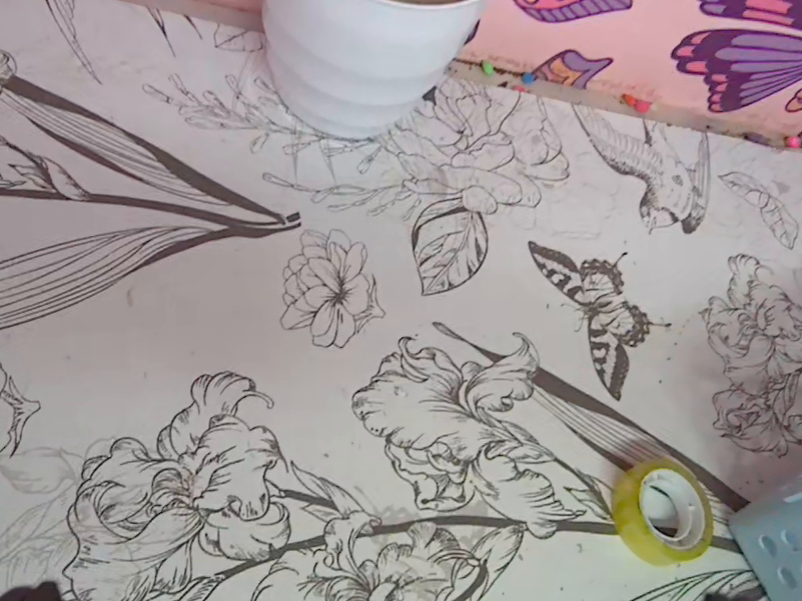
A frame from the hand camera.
> Is it a mistake to try to cover the white ribbed pot at <357, 49> with a cloth cut exactly to the outline of the yellow tape roll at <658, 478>?
Yes
> For a person standing where the camera is and facing the same way, which hand, right or left, is nearer to the yellow tape roll?
Right
> Which should you avoid if you want the smaller object, the yellow tape roll or the white ribbed pot at <357, 49>?
The white ribbed pot
